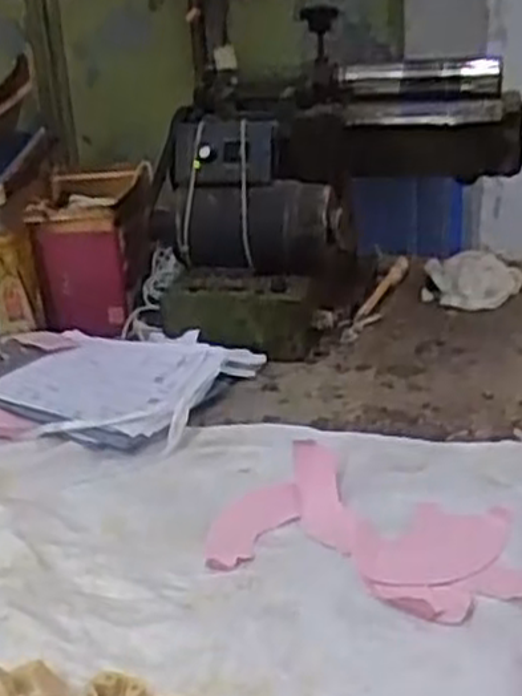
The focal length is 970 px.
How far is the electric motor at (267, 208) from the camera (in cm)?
97.7
